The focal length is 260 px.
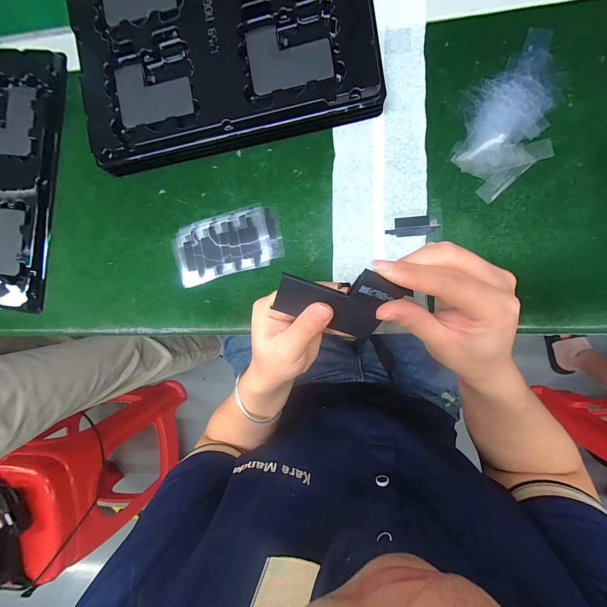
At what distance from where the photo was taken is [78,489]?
0.682m

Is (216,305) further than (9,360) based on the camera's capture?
No

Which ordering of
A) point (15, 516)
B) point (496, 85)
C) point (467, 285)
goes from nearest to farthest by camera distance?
point (467, 285) < point (496, 85) < point (15, 516)

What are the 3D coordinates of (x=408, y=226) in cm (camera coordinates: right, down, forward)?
(10.4, -7.6, 26.0)

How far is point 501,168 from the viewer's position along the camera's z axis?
0.246 metres

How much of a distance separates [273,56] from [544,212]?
0.958 ft

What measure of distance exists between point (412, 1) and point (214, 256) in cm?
31.3

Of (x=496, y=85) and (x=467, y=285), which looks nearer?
(x=467, y=285)

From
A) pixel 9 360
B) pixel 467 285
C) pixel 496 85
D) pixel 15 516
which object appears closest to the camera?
pixel 467 285

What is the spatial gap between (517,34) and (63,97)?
0.476 m

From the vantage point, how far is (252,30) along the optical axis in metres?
0.246

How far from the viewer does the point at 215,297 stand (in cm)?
28.4

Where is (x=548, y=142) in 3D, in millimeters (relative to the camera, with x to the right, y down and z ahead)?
(224, -148, 241)

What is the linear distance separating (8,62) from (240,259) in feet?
1.123

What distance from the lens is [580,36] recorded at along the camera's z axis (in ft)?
0.786

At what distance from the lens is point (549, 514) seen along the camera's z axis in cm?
21.1

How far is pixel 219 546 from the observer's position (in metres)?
0.180

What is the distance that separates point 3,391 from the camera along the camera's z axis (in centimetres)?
40.4

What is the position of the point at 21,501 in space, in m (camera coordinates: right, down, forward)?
(-0.655, 0.460, 0.612)

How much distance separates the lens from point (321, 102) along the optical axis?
0.242 meters

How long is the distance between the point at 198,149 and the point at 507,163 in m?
0.296

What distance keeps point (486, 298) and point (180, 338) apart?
0.740 metres
